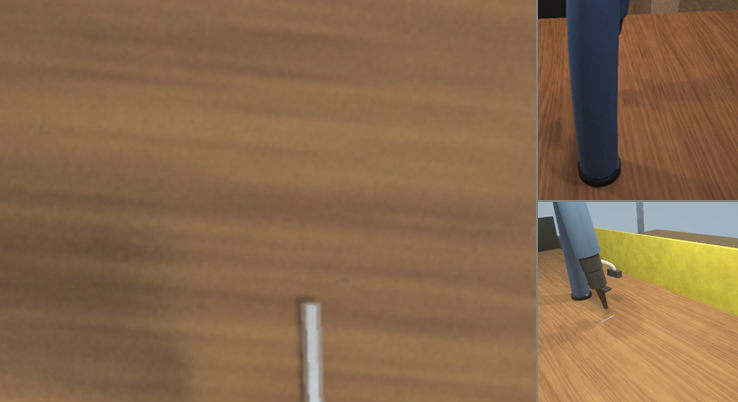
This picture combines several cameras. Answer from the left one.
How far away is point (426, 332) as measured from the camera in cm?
14.1

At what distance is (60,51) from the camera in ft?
0.459

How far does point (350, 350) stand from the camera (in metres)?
0.141

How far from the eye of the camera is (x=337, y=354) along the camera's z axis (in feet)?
0.464
